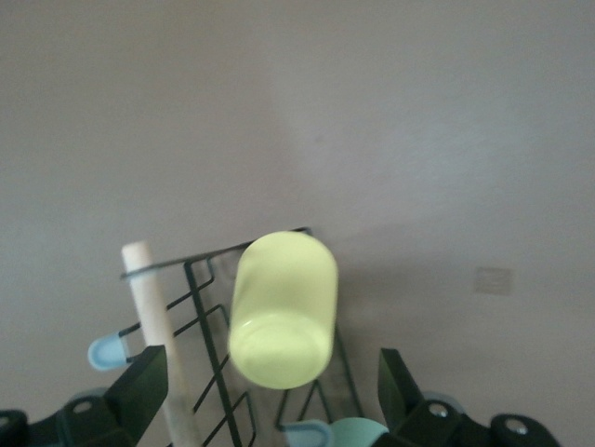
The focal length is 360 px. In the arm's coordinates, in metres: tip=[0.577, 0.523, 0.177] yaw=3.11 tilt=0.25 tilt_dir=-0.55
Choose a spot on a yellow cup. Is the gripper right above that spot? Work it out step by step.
Yellow cup: pixel (284, 306)
Going straight down, the gripper lands at: (290, 337)
Gap right in the picture ~ -0.005 m
Gap up in the picture ~ 0.016 m
Picture right, in the arm's axes = (cos(yaw), sin(yaw)) = (cos(3.11), sin(3.11)) = (-1.000, 0.032)
Picture up, in the arm's axes = (-sin(yaw), cos(yaw)) = (-0.032, -1.000)
Move = gap right * picture right + gap up * picture up = -0.005 * (-1.000, 0.032) + 0.016 * (-0.032, -1.000) = (0.004, -0.016) m
Target = tip + move = (0.577, 0.523) + (0.004, -0.016) = (0.581, 0.507) m
Length of the move = sqrt(0.004**2 + (-0.016)**2) = 0.016 m
Lined up (within 0.02 m)? 0.016 < 0.02, so yes
